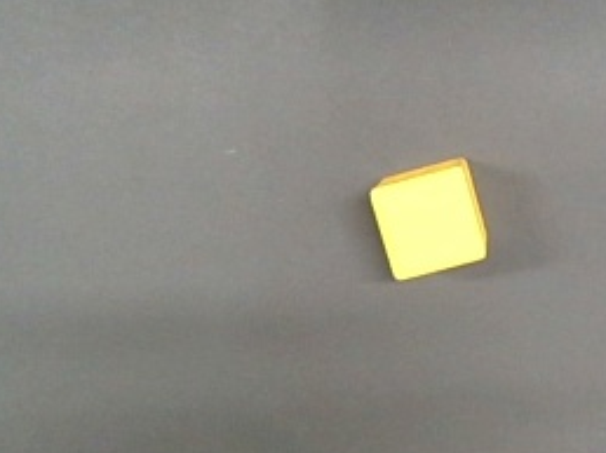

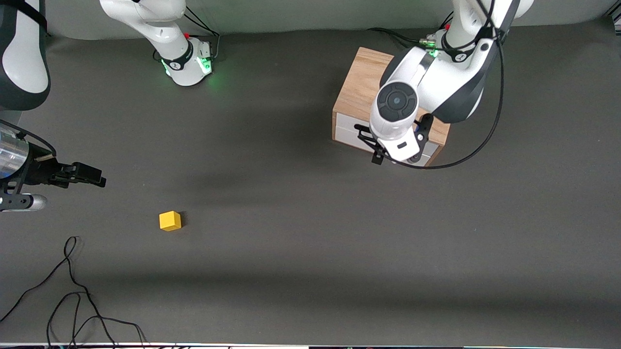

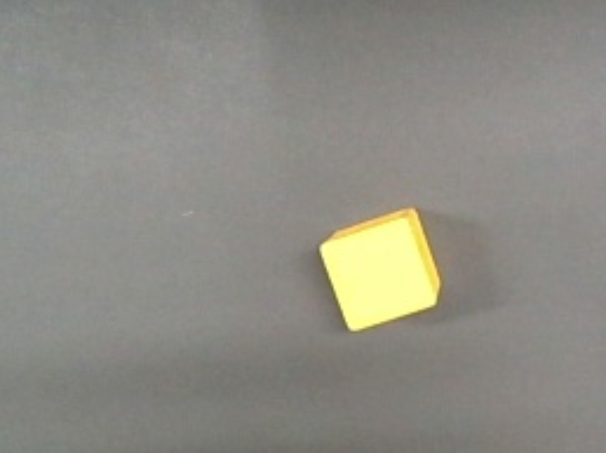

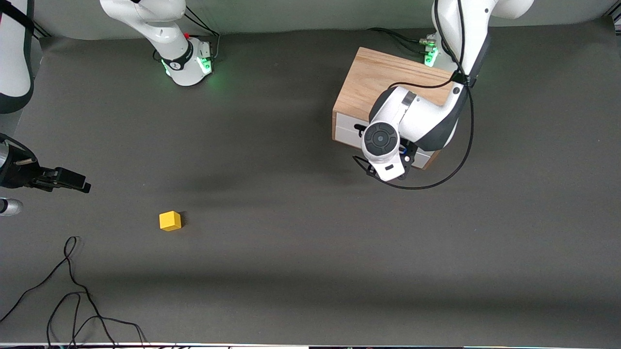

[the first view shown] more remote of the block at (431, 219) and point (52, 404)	Point (52, 404)
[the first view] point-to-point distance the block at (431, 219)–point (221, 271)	14.2 centimeters
